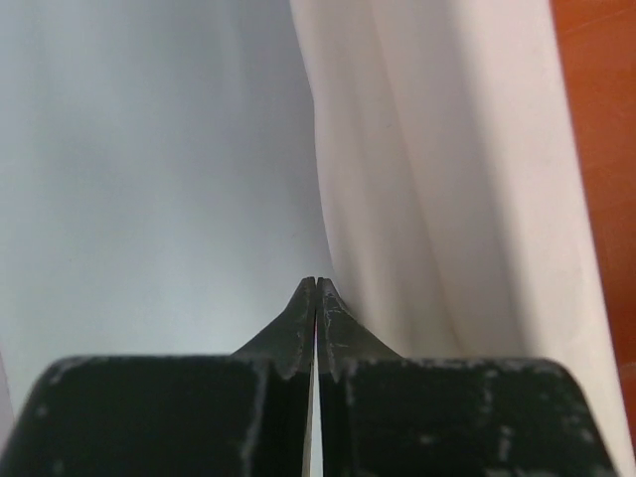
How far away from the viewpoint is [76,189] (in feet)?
0.808

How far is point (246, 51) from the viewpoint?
20.9cm

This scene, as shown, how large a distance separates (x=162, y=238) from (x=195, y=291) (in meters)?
0.040

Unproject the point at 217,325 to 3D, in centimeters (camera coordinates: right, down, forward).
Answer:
(-7.1, 5.5, 24.6)

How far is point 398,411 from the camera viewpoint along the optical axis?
0.098 ft

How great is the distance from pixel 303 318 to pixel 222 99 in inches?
6.27

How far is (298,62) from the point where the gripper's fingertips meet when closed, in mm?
129

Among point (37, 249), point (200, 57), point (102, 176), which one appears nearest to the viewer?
point (200, 57)

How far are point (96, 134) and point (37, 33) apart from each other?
0.070m

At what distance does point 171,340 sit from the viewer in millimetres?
255

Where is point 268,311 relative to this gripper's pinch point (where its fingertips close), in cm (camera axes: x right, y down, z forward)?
(-3.4, 2.6, 8.9)

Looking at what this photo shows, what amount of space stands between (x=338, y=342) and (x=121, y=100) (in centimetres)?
21.8

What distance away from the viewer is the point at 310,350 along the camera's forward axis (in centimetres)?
8.7

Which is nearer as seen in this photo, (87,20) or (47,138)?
(87,20)

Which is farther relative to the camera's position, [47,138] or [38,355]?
[38,355]

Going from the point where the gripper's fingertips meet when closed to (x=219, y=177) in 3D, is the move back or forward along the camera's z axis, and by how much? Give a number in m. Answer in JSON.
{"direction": "forward", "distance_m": 0.076}

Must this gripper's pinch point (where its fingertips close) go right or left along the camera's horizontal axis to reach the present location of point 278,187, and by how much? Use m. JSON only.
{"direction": "left", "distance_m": 0.026}

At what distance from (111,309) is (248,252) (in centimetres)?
11.1

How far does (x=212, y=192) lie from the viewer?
0.229 meters

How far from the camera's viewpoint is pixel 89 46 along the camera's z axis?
22.6 cm

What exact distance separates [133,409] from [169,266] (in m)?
0.231

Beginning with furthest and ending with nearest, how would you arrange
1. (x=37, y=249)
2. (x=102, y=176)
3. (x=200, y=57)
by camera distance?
1. (x=37, y=249)
2. (x=102, y=176)
3. (x=200, y=57)

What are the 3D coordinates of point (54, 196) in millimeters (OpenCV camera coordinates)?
(-183, -30, 251)

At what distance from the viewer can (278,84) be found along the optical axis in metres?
0.210

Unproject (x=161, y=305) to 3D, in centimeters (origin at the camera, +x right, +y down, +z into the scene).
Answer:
(-11.0, 4.3, 25.1)

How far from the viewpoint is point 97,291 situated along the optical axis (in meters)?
0.258
